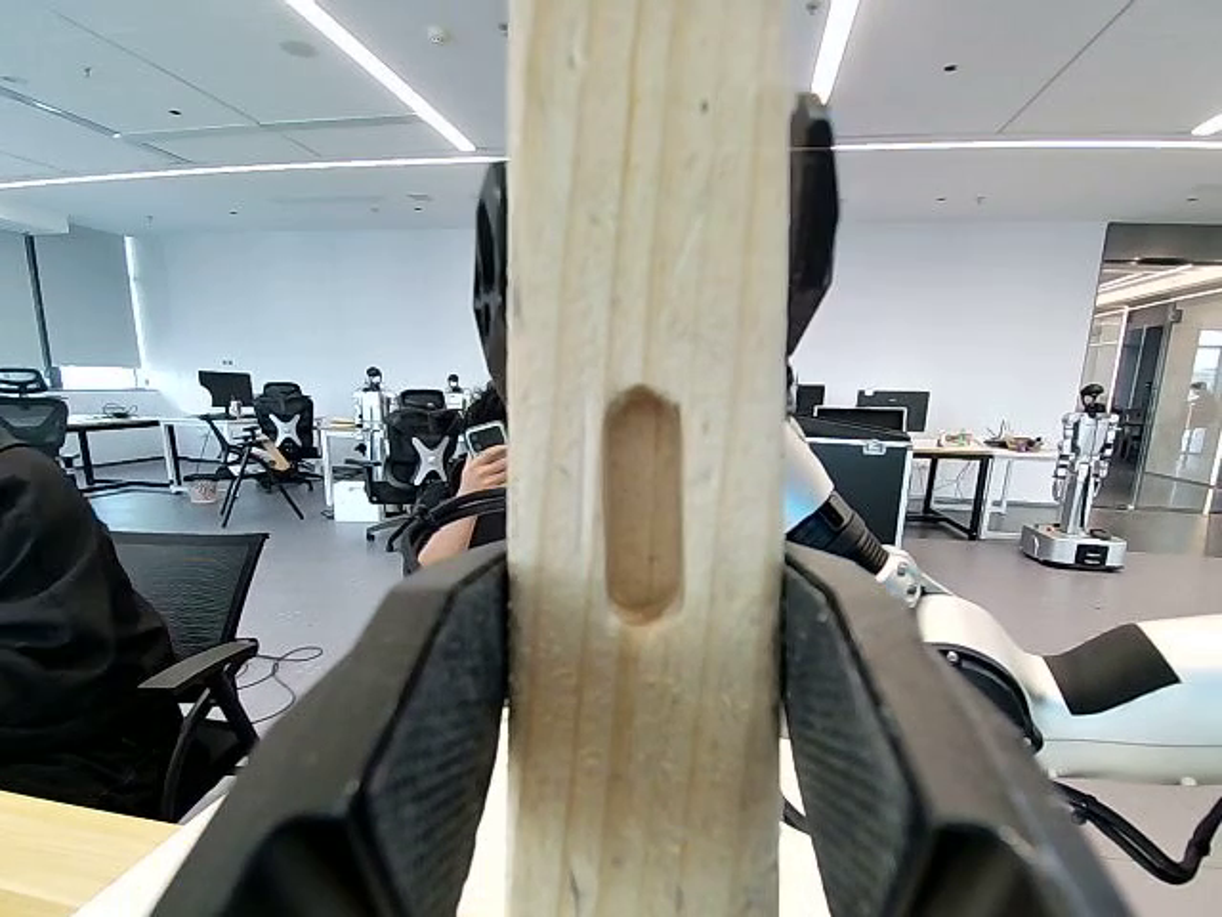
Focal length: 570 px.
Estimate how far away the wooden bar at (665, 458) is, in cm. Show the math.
Actual span: about 3.8 cm
Edges: (512, 457), (779, 459)
Span in the image = sqrt((779 - 512)^2 + (459 - 457)^2) = 267 px
Depth = focal length * actual span / span in the image = 570 * 3.8 / 267 = 8.1 cm
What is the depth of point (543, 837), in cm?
8.5
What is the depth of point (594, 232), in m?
0.082
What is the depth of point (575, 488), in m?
0.083
